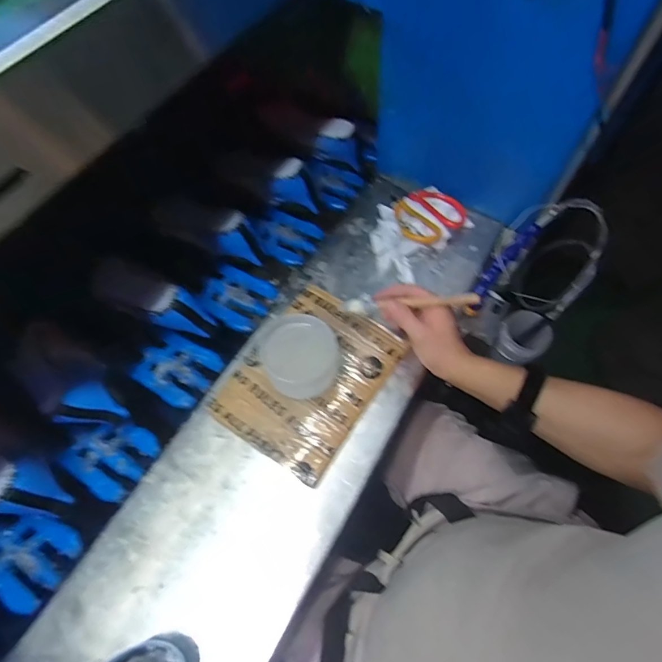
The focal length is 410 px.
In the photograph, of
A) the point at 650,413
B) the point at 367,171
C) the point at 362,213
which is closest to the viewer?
the point at 650,413

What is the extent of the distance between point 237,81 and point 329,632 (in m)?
0.86

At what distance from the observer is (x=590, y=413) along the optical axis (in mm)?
417

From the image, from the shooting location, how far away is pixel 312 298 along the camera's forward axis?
24.06 inches

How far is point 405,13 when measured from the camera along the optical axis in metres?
0.53

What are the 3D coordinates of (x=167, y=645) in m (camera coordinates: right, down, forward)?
(-0.168, 0.326, 0.425)

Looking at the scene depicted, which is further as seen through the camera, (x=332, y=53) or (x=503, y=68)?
(x=332, y=53)

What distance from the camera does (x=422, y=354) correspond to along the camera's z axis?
1.632 ft

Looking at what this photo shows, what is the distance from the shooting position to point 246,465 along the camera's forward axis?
0.52 m

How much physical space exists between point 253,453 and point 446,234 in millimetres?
446

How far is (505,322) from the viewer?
0.67m

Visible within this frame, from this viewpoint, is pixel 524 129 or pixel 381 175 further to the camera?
pixel 381 175

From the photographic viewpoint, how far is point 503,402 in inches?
18.30

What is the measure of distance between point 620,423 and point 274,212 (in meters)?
0.62

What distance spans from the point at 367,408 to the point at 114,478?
0.35 metres

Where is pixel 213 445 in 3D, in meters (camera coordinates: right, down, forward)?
(-0.150, 0.148, 0.530)

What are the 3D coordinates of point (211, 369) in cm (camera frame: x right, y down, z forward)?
(-17.8, 5.9, 62.4)

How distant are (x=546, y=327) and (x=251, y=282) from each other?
0.49 metres

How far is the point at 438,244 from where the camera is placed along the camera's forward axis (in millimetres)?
666

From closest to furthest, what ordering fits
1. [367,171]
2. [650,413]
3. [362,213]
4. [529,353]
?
[650,413], [529,353], [362,213], [367,171]

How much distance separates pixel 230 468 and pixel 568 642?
0.39 meters

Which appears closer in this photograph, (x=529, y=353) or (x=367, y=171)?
(x=529, y=353)

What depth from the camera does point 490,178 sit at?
2.133ft
